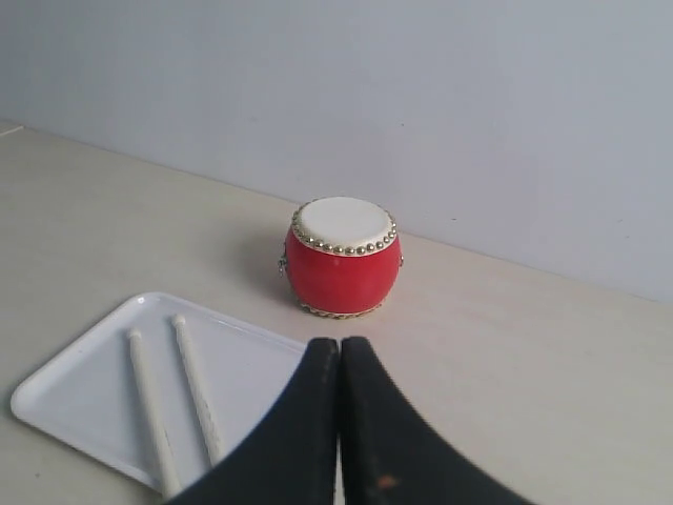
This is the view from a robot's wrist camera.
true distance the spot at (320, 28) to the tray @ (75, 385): 48.7 centimetres
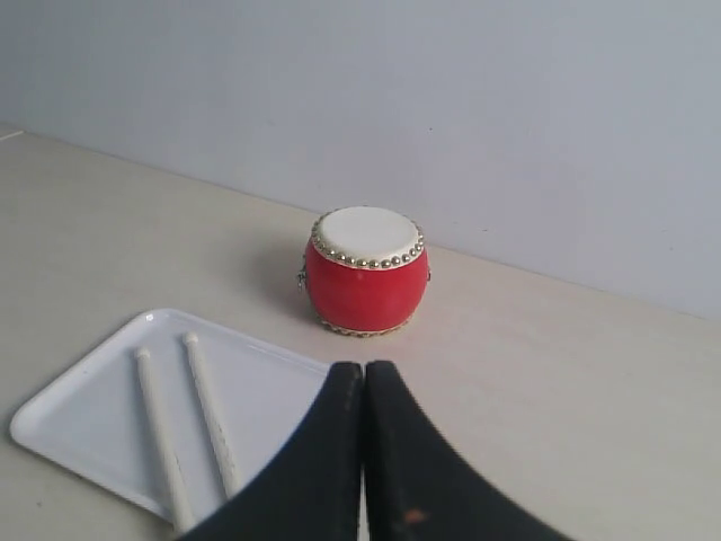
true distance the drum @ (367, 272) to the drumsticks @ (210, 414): 19.1 centimetres
